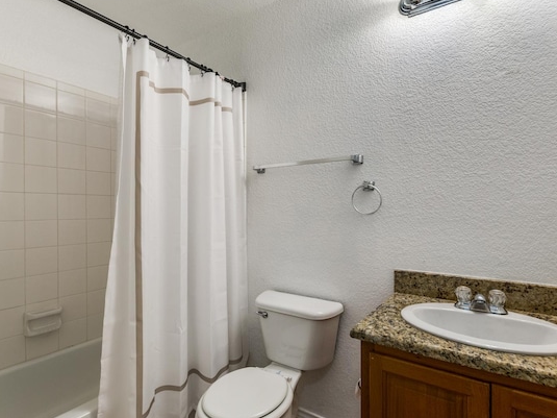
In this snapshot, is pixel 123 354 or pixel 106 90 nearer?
pixel 123 354

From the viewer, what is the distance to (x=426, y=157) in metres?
1.31

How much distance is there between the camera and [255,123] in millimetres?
1824

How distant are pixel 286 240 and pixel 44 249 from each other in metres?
1.45

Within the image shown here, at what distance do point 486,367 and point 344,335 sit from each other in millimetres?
798

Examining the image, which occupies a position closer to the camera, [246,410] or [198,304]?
[246,410]

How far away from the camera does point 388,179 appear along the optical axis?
1.39 m

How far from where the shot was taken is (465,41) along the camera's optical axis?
1234 millimetres

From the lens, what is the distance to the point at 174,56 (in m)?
1.43

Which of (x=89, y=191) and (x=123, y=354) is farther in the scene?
(x=89, y=191)

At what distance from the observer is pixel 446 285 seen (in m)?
1.26

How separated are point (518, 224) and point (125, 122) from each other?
1.67 m

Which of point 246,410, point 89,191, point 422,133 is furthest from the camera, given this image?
point 89,191

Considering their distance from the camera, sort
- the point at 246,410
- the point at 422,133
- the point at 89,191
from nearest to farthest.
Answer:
1. the point at 246,410
2. the point at 422,133
3. the point at 89,191

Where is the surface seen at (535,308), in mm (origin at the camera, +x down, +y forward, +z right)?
(370, 1109, 960)

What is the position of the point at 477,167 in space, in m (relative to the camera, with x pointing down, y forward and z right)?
(-0.17, 1.21, 0.82)

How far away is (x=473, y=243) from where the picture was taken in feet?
4.02

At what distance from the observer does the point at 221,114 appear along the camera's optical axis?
1660 mm

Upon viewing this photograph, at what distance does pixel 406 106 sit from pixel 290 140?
63 centimetres

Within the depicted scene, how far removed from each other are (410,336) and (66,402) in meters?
1.97

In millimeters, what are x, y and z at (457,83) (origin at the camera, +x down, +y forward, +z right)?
(-536, 1250, 763)

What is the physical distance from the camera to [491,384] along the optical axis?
2.58 ft

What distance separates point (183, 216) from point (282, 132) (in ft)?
2.55
